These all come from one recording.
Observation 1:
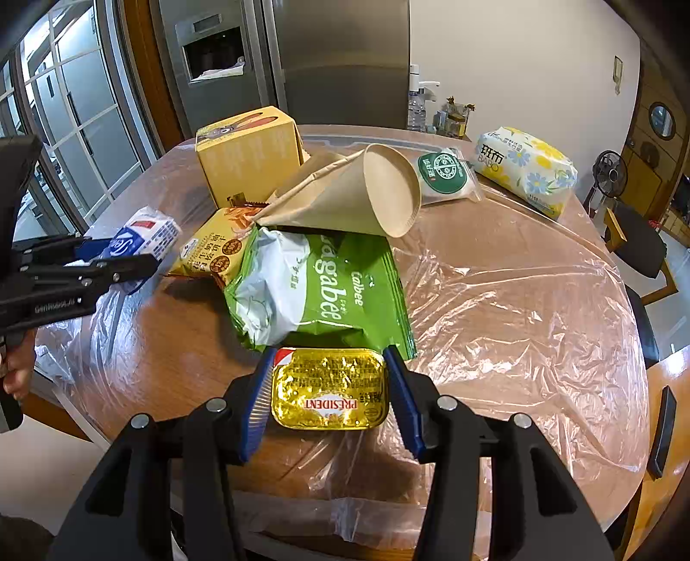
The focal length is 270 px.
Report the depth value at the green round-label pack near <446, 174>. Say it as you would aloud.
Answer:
eight inches
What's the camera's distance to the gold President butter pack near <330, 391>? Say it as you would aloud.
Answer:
four inches
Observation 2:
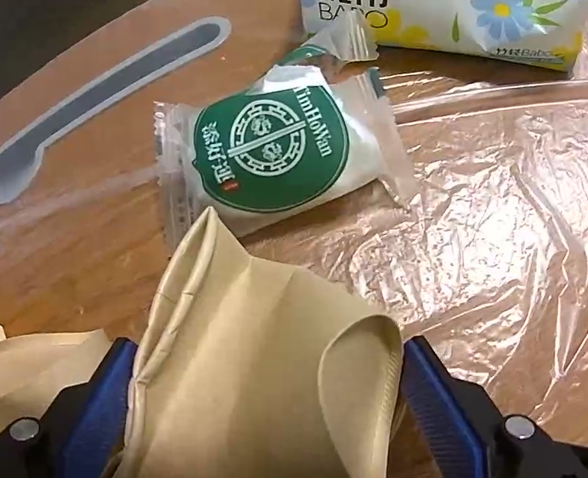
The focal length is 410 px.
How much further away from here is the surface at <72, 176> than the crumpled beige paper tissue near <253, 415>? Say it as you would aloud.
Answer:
three inches
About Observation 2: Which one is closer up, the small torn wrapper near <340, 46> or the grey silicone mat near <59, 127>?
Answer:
the small torn wrapper
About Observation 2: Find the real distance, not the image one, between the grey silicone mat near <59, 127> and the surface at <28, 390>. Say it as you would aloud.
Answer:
six inches
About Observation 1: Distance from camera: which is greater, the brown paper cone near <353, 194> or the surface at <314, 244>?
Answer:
the surface at <314, 244>
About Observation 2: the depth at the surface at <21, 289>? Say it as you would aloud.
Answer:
six inches
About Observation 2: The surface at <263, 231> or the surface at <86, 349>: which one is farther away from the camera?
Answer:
the surface at <263, 231>
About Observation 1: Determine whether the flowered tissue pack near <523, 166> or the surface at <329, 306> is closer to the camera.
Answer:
the surface at <329, 306>
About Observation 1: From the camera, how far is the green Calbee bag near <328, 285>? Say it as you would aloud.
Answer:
six inches
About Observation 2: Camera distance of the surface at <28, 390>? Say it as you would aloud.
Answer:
four inches
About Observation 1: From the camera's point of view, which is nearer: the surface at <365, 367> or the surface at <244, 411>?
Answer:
the surface at <244, 411>
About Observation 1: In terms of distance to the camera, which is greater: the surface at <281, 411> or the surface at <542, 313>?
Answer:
the surface at <542, 313>
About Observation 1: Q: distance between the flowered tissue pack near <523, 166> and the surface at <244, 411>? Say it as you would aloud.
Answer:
twelve inches
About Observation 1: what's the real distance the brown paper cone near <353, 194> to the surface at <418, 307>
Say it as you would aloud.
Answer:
three inches
